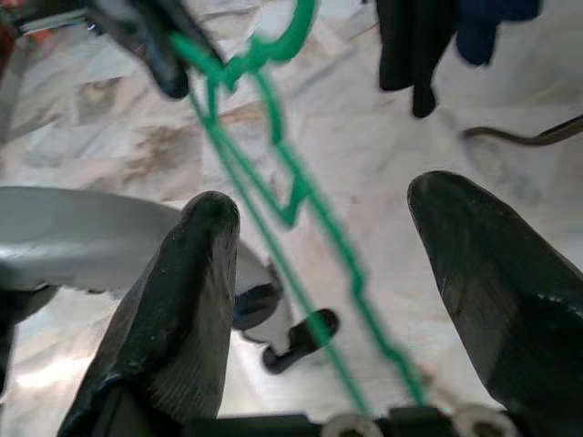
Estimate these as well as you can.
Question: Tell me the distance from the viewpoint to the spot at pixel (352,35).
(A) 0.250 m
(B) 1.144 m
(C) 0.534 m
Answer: (B) 1.144 m

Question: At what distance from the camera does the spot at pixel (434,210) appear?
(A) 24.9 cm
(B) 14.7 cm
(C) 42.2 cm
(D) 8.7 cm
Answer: (D) 8.7 cm

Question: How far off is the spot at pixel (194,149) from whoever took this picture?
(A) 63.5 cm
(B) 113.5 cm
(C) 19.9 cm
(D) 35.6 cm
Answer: (B) 113.5 cm

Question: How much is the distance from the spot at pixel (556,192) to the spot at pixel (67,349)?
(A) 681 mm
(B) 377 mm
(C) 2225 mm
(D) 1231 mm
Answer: (D) 1231 mm

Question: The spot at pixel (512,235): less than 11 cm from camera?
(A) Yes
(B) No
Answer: (A) Yes

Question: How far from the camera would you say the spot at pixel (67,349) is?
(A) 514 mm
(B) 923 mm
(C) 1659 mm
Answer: (B) 923 mm

